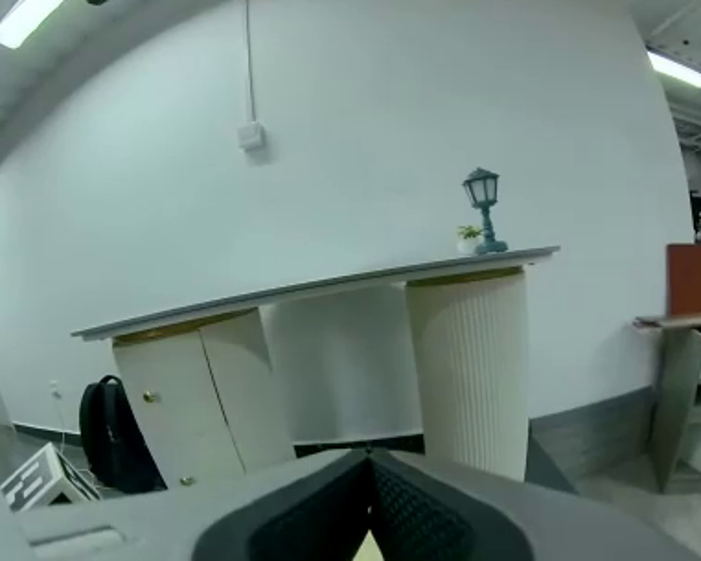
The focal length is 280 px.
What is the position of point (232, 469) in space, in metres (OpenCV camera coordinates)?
(-0.280, 0.428, 0.531)

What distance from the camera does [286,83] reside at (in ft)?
3.15

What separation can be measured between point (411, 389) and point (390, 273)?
67.2 centimetres

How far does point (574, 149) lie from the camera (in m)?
0.85

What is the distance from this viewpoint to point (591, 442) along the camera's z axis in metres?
0.86

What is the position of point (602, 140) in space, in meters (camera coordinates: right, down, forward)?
(0.998, -0.602, 0.831)

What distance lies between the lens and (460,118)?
0.90 m

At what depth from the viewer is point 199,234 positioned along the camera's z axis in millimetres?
1027

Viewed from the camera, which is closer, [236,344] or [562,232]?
[236,344]

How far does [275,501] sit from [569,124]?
4.451 feet

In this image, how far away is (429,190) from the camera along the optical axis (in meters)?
0.93

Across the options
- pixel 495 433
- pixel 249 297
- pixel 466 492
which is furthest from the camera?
pixel 495 433

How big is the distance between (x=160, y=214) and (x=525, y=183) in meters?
1.42

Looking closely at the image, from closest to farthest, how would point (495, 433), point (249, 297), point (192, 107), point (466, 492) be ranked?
point (466, 492) → point (249, 297) → point (495, 433) → point (192, 107)

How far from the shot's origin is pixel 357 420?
39.23 inches

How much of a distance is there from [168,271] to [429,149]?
110.8cm

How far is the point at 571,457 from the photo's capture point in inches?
34.13

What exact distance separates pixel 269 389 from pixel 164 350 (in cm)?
28.5

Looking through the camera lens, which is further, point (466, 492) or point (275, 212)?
point (275, 212)

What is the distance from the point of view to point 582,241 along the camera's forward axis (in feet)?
2.86

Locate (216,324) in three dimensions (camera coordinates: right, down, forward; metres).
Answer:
(-0.285, 0.089, 0.555)

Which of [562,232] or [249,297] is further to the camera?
[562,232]

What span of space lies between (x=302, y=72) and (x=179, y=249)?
83.2 cm
